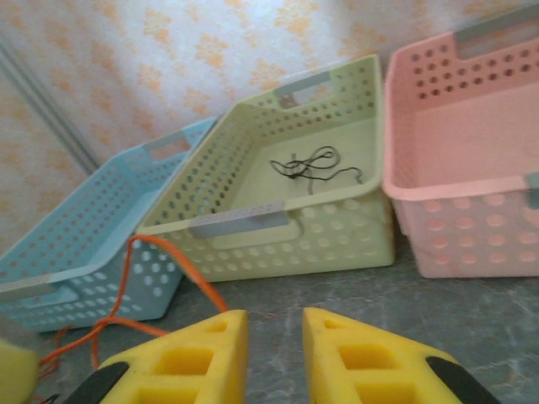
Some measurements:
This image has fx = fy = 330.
Q1. Suppose two grippers wait at opposite side edges of the image. Which one, right or left, has the longer reach to the pink basket @ (474, 198)?
A1. left

Q2. If this photo were rotated 360 degrees, which side would the pink basket @ (474, 198) be on, right or left?
A2. right

